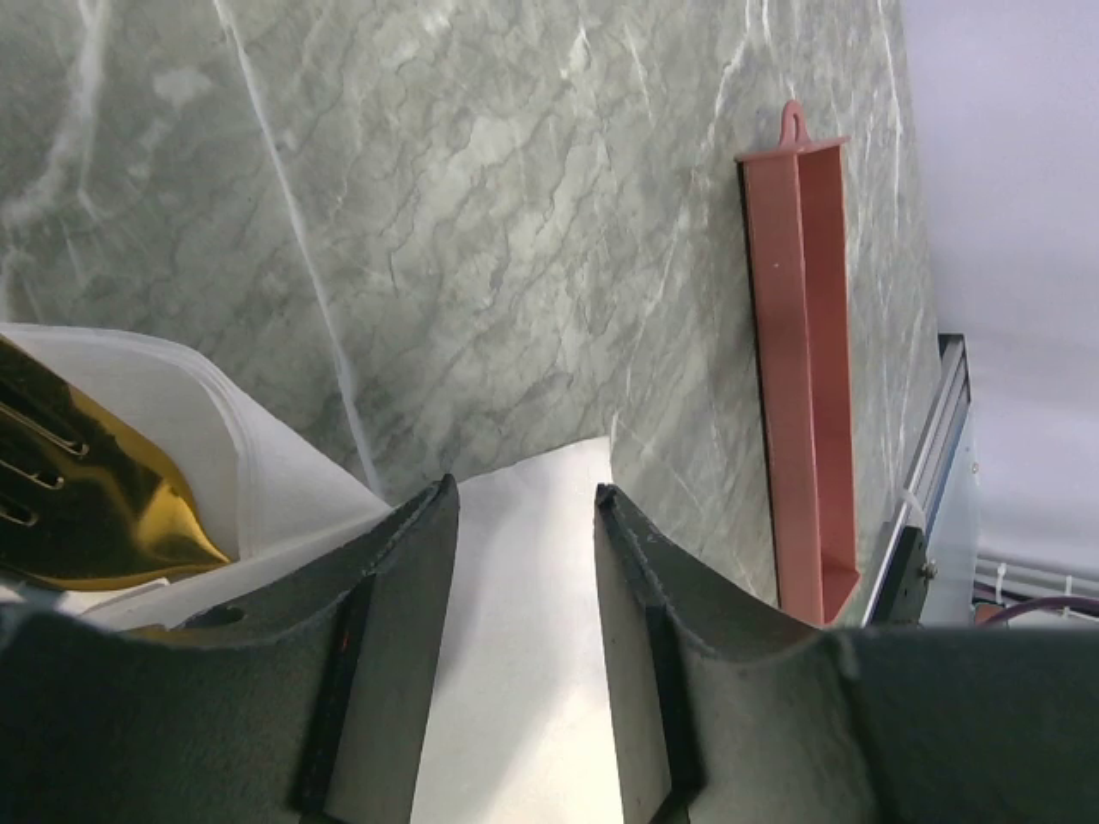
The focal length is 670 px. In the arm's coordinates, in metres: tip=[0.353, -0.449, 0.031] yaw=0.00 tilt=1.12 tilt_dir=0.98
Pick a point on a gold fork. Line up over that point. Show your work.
Gold fork: pixel (97, 507)
Going straight down, the gripper lands at: (470, 488)
Error right in the picture ≈ -0.078 m
Error up in the picture ≈ 0.005 m (measured parallel to the ground, though from here the point appears below the landing spot)
Picture right, in the arm's axes = (cos(yaw), sin(yaw)) = (cos(0.00), sin(0.00)) = (1.000, 0.000)
Picture up, in the arm's axes = (-sin(yaw), cos(yaw)) = (0.000, 1.000)
Move = error right × picture right + error up × picture up = -0.078 × (1.000, 0.000) + 0.005 × (0.000, 1.000) = (-0.078, 0.005) m
Goal = tip + move = (0.353, -0.449) + (-0.078, 0.005) = (0.275, -0.444) m
Length of the move = √((-0.078)² + 0.005²) = 0.078 m
Already lined up (within 0.02 m)? 0.078 ≥ 0.02, so no
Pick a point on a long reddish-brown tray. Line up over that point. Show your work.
Long reddish-brown tray: pixel (795, 179)
Going straight down, the gripper lands at: (470, 488)
Error right in the picture ≈ 0.126 m
Error up in the picture ≈ 0.097 m
Picture right, in the arm's axes = (cos(yaw), sin(yaw)) = (cos(0.00), sin(0.00)) = (1.000, 0.000)
Picture up, in the arm's axes = (-sin(yaw), cos(yaw)) = (0.000, 1.000)
Move = error right × picture right + error up × picture up = 0.126 × (1.000, 0.000) + 0.097 × (0.000, 1.000) = (0.126, 0.097) m
Goal = tip + move = (0.353, -0.449) + (0.126, 0.097) = (0.479, -0.352) m
Length of the move = √(0.126² + 0.097²) = 0.159 m
Already lined up (within 0.02 m)? 0.159 ≥ 0.02, so no
